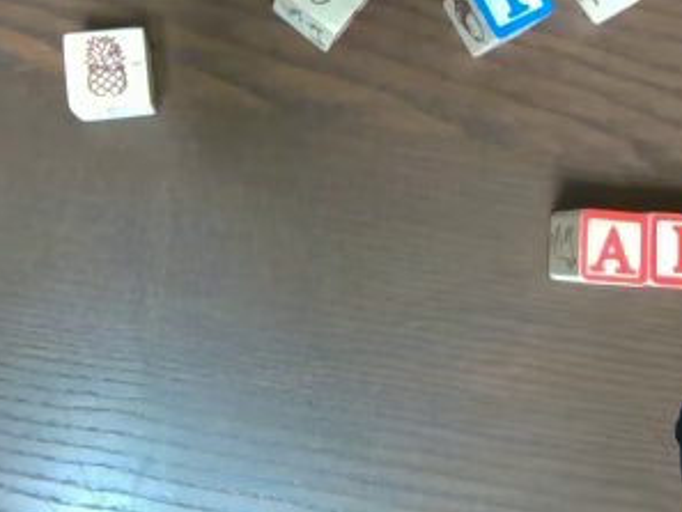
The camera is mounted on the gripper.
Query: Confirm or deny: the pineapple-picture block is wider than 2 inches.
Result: No
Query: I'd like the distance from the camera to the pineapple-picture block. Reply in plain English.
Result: Its depth is about 11 inches.
